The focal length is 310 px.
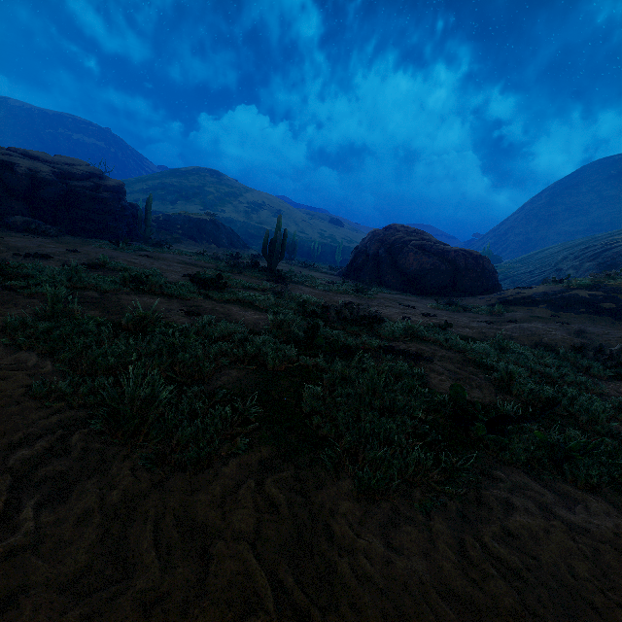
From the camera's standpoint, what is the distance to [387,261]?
21.3 metres

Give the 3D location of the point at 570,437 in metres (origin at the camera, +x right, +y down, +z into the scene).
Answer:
(2.93, 1.43, 3.51)

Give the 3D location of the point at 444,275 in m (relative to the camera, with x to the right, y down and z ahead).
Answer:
(8.01, -2.13, 18.64)

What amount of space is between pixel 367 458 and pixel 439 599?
36.4 inches

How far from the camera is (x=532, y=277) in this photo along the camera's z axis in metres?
38.2

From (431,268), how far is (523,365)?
1373 centimetres

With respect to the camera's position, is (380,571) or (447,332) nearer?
(380,571)

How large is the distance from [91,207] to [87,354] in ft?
68.1

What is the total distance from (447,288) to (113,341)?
18423mm

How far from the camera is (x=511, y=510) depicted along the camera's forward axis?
7.27ft

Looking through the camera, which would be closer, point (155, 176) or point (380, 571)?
point (380, 571)

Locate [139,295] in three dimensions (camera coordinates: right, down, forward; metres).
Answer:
(-3.67, -0.32, 6.66)

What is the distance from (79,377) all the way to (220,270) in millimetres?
11223

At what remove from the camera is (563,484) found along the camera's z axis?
8.57ft

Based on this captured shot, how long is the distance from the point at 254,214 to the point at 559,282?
209 feet

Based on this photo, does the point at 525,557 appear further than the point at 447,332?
No

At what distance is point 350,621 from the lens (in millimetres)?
1350

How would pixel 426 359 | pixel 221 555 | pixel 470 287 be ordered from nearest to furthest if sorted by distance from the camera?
pixel 221 555 → pixel 426 359 → pixel 470 287

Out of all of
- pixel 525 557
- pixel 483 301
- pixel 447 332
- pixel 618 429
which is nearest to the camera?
pixel 525 557

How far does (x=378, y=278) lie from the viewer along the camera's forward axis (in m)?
21.8

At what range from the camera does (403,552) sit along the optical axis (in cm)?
174

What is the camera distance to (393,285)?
67.6ft

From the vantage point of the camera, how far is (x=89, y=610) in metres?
1.23
